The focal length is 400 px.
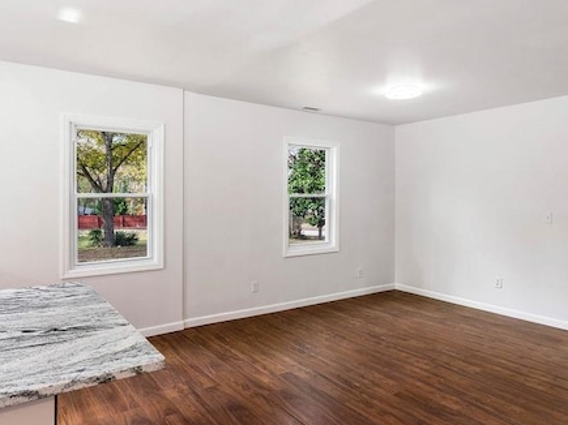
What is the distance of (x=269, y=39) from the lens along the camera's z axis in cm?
272

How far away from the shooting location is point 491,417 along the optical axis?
2.60 metres

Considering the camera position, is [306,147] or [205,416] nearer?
[205,416]

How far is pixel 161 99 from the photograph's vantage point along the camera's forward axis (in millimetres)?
3888

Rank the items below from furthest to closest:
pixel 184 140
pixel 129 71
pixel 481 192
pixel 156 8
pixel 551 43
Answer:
pixel 481 192, pixel 184 140, pixel 129 71, pixel 551 43, pixel 156 8

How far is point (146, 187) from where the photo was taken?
3959 mm

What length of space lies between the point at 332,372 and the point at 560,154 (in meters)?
3.32

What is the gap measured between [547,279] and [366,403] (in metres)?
2.91

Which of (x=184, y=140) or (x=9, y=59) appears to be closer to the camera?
(x=9, y=59)

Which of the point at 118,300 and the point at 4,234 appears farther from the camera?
the point at 118,300

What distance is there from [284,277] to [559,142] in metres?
3.32

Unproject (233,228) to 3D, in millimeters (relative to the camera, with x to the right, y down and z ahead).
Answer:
(-579, 181, 4458)

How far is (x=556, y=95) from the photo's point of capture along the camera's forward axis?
4256mm

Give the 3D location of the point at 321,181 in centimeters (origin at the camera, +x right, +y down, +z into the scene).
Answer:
(50, -42, 543)

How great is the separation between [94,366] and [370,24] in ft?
7.77

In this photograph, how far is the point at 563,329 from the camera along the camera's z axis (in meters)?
4.34

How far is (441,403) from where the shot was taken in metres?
2.76

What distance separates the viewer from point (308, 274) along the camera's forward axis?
16.9 ft

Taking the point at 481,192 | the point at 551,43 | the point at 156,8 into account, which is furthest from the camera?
the point at 481,192

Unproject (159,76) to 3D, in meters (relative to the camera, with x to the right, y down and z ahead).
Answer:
(-1.13, -1.24, 3.56)

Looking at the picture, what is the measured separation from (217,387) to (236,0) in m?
2.56

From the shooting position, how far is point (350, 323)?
4431 mm

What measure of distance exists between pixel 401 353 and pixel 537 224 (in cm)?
226
